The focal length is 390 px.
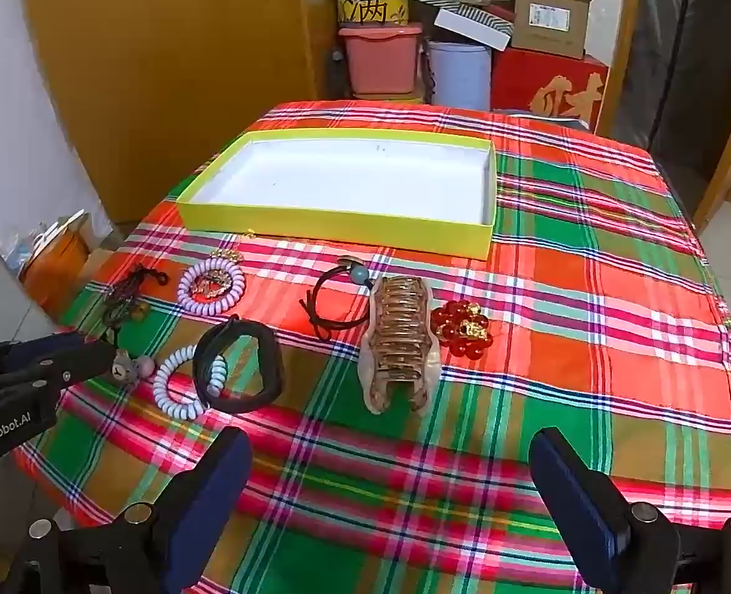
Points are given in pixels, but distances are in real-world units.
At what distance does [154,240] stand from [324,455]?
0.282m

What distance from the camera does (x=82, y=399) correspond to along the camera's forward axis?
0.750 ft

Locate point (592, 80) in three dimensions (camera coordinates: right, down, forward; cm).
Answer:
(72.4, -73.5, 96.1)

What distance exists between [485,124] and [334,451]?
17.41 inches

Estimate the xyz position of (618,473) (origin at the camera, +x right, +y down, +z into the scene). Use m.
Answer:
(0.143, 0.098, 0.167)

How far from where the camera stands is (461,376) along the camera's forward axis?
0.726 feet

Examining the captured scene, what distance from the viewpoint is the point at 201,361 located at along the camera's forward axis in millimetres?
219

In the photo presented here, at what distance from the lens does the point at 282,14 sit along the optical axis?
653 mm

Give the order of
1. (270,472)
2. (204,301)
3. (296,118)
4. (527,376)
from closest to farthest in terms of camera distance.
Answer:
(270,472)
(527,376)
(204,301)
(296,118)

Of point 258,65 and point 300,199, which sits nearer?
point 300,199

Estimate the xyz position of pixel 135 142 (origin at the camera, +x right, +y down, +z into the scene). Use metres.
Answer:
(-0.656, -0.451, 0.896)

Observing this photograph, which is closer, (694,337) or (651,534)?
(651,534)

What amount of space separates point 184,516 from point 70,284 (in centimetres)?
96.6

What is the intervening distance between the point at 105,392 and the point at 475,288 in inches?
11.14

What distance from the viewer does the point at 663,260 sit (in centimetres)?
27.6

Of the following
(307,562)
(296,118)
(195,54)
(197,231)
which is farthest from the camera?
(195,54)

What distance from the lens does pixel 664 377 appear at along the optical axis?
0.666ft

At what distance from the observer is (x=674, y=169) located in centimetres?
140.3

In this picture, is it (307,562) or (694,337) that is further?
(694,337)

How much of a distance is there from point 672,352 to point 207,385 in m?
0.323

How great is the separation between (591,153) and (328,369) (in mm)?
423

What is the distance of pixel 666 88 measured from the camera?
1184 mm

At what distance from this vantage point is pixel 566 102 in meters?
1.042
